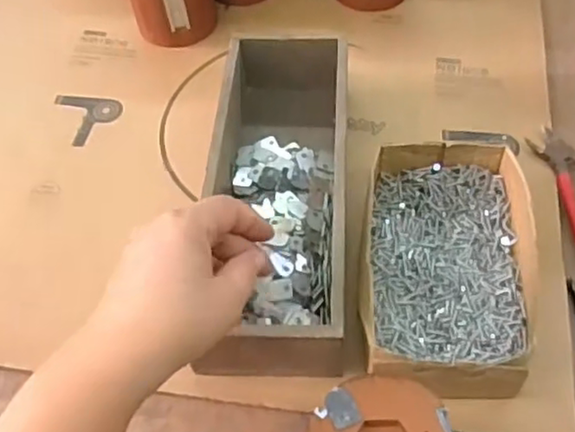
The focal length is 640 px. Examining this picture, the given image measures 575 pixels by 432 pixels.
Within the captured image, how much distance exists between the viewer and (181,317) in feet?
0.96

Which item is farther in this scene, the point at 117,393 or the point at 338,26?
the point at 338,26

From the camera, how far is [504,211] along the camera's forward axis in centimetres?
46.8

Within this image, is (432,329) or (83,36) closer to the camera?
(432,329)

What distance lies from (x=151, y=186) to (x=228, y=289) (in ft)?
0.82

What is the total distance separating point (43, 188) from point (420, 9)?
0.41 meters

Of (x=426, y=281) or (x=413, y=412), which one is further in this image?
(x=426, y=281)

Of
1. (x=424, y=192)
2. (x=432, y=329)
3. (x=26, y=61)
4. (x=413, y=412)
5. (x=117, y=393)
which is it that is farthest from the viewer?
(x=26, y=61)

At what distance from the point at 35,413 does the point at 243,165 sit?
0.977 feet

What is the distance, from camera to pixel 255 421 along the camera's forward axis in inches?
16.88

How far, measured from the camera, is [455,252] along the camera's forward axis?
0.46 metres

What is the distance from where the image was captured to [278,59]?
565 millimetres

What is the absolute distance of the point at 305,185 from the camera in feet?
1.66

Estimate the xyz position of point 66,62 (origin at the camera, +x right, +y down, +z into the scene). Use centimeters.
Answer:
(-21.3, -14.8, 63.0)

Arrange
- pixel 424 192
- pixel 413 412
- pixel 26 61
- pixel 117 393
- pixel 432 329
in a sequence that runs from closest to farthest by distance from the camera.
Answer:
pixel 117 393, pixel 413 412, pixel 432 329, pixel 424 192, pixel 26 61

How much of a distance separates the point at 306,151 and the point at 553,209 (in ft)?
0.66

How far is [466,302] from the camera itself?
0.42 metres

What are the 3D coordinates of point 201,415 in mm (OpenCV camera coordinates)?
(-58, 134, 436)

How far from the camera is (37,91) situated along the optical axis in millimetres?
601

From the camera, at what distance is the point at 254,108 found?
0.57 m

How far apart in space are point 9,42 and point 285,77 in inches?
11.23

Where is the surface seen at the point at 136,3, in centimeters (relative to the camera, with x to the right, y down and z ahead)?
(-14.2, -19.9, 61.3)

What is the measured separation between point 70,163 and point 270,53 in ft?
0.64
